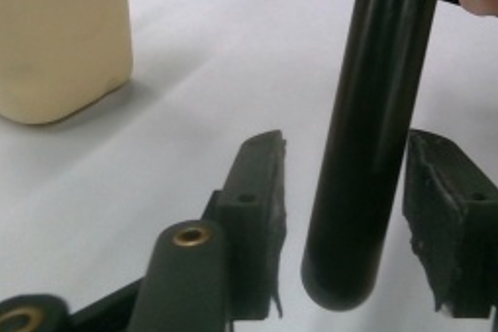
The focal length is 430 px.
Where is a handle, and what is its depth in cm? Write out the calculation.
Location: (373, 101)
Endpoints: (336, 97), (411, 112)
Size in the image = sqrt((411 - 336)**2 + (112 - 97)**2) = 76 px
True size ~ 1.5 cm
Distance = focal length * true size / size in the image = 430 * 1.5 / 76 = 8.5 cm
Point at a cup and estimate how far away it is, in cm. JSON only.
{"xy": [26, 12], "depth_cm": 19.1}
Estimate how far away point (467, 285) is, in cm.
7.3
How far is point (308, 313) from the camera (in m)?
0.177
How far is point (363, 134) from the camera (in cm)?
7.9
